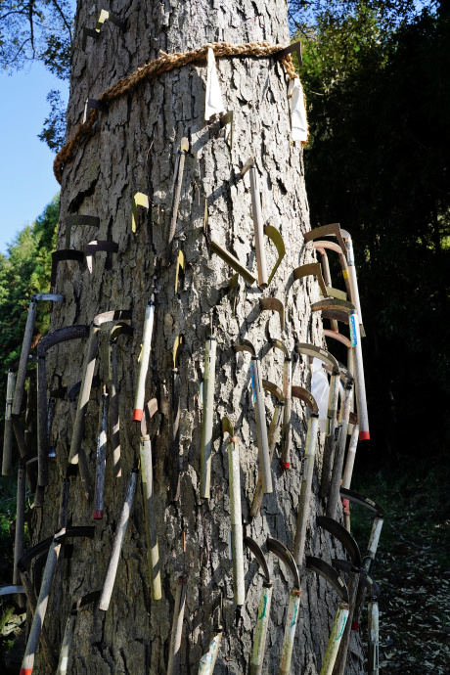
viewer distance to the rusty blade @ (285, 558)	2.0 m
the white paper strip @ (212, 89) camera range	2.2 m
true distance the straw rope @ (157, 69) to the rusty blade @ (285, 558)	1.3 m
